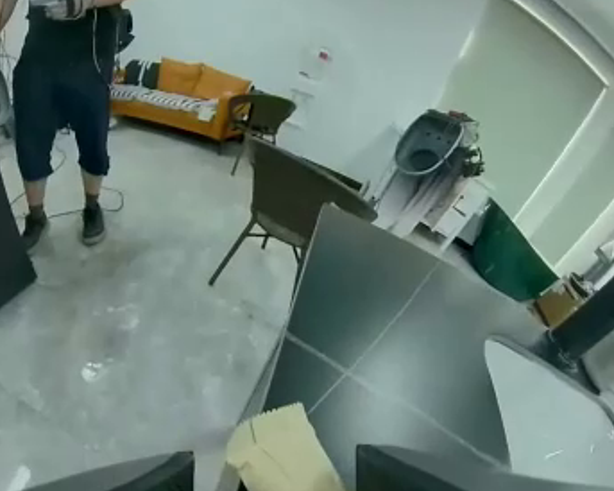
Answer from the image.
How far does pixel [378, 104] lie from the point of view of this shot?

264.0 centimetres.

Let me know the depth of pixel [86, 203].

112.6 centimetres.

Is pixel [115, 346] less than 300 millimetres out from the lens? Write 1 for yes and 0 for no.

0

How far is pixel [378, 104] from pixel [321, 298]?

290.8 centimetres.

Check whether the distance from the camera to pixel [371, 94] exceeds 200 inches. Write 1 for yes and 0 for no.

0

